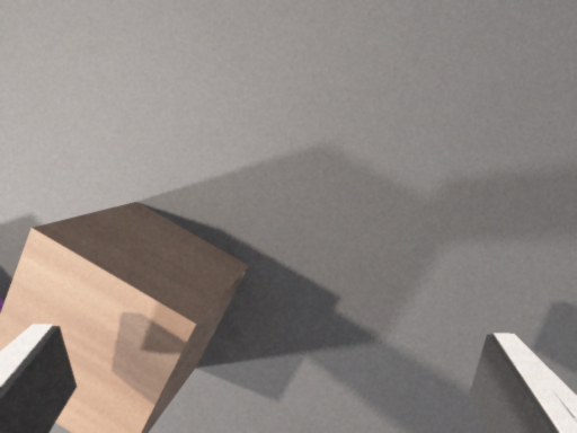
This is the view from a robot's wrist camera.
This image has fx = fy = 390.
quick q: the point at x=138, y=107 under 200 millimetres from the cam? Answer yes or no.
yes
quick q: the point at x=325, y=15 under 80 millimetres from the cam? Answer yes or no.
no
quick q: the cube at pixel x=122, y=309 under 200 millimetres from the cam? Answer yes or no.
yes
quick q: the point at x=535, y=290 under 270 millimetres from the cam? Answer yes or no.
yes
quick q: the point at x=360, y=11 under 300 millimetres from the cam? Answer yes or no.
yes
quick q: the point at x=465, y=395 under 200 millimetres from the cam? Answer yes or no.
yes
